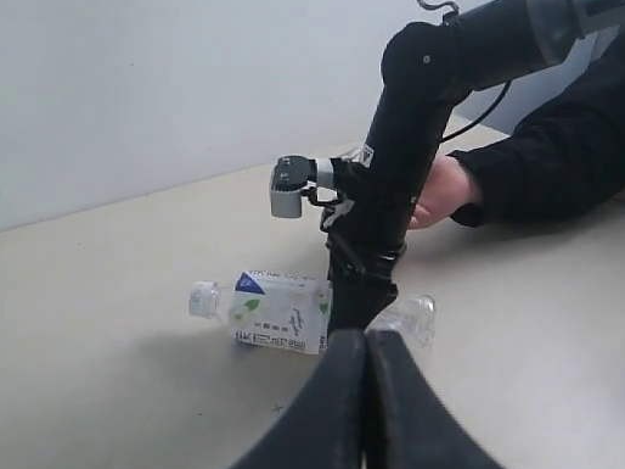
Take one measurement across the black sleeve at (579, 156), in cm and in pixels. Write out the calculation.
Physical span ≈ 15.1 cm
Opposite edges: (544, 105), (608, 198)
Span in pixels = √((608 - 544)² + (198 - 105)²) = 113 px
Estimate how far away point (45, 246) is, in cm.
63.0
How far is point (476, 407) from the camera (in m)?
0.475
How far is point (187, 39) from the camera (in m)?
0.704
